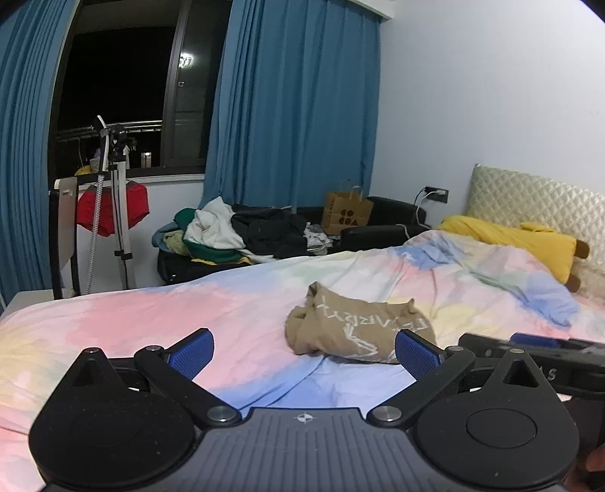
Query: Depth reading at pixel [208, 170], in m? Number only.
Result: 1.66
Query: What's the depth to pixel [431, 166], in m? Number only.
Result: 1.76
Query: Judging from the image, how far is pixel [437, 93] from pixel [371, 235], in m? Number only.
Result: 1.21
Query: Could you estimate how far pixel [461, 317] is from the camera, in m? Number only.
Result: 0.64
